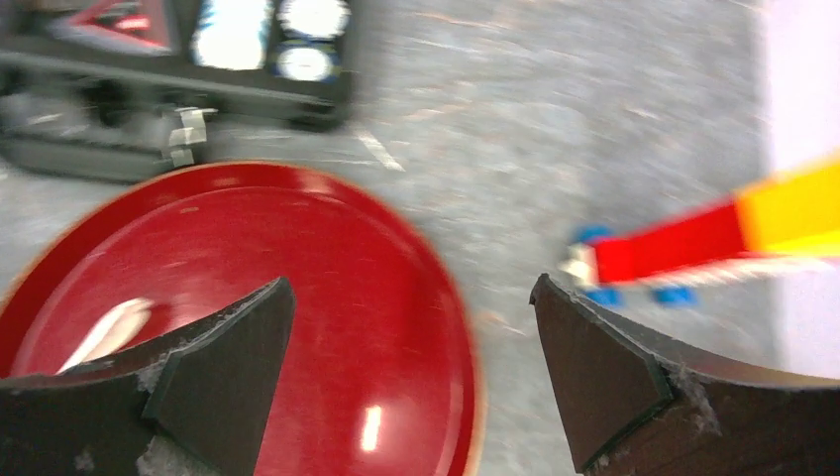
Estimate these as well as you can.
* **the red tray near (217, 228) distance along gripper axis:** 0.115 m
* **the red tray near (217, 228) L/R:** left
